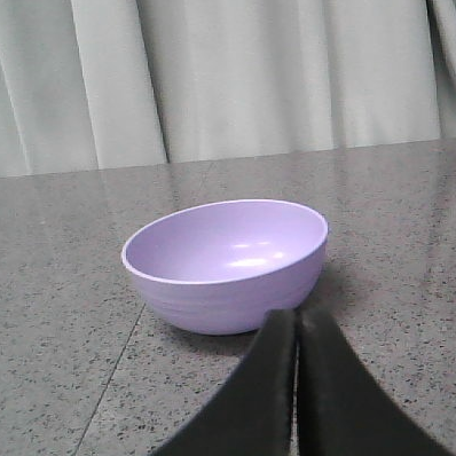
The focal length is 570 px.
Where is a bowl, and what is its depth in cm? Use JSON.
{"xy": [220, 264], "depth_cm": 42.2}
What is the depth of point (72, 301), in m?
0.430
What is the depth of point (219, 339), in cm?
36.2
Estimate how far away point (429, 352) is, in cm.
33.2
